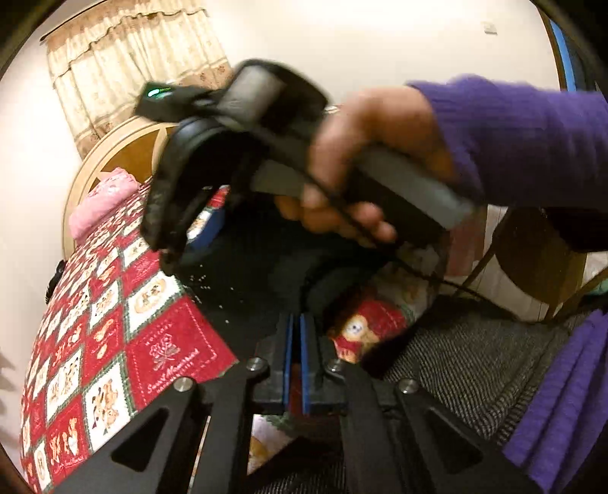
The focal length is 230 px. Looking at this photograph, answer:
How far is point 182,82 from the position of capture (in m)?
1.333

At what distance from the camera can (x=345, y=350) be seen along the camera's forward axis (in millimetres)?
119

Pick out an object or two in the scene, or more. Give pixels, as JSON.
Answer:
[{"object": "purple sleeve", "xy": [512, 133]}]

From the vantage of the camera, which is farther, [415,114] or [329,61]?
[329,61]

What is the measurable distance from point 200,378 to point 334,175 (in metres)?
0.139

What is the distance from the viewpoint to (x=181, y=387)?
0.061 m

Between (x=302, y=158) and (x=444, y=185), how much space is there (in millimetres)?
70

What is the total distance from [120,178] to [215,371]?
1.615 m

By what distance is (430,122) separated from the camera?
0.242 feet

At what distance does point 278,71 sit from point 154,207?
8.5 cm

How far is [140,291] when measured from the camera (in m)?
0.232

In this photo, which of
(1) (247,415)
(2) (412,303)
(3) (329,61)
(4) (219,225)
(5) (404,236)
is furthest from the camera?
(3) (329,61)

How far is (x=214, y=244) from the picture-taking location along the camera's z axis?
19.6 centimetres

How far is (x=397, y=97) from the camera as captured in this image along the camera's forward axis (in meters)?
0.075

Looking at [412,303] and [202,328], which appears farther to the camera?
[202,328]

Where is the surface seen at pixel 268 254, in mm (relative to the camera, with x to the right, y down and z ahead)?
(-21, -4, 166)

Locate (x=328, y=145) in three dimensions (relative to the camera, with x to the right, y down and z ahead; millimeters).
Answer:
(13, -48, 89)

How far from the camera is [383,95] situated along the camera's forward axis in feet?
0.253
